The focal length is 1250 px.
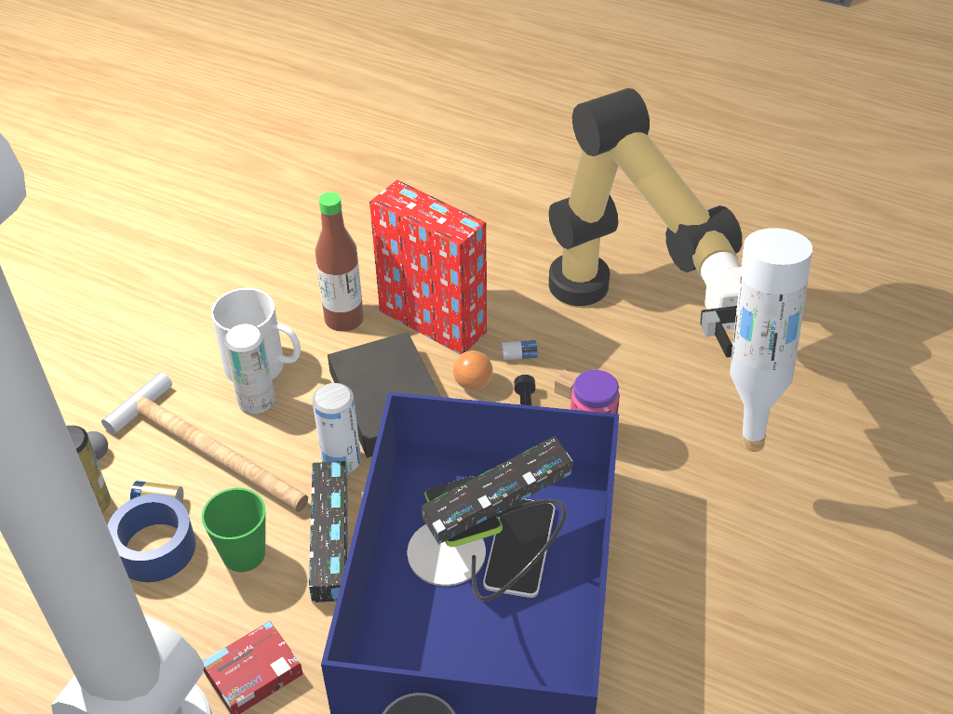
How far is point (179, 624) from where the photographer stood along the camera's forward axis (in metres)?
1.529

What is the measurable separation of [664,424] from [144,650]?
0.794 meters

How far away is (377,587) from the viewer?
156.0cm

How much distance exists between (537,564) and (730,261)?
462 millimetres

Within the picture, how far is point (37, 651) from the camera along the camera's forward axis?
150.6 centimetres

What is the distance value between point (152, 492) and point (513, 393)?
1.690 feet

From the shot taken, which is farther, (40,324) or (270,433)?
(40,324)

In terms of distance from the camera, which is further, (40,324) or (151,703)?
(40,324)

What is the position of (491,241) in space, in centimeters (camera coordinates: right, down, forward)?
(2.5, -18.6, 201.1)

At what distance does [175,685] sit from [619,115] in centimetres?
88.4

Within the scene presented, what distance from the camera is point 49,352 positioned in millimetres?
1849

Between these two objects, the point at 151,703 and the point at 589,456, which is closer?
the point at 151,703

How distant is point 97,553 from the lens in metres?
1.130

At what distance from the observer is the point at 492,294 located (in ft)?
6.318

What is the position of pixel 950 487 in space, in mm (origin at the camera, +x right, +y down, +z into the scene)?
(631, 174, 1662)

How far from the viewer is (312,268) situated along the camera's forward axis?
1.970m

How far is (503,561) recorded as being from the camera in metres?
1.575
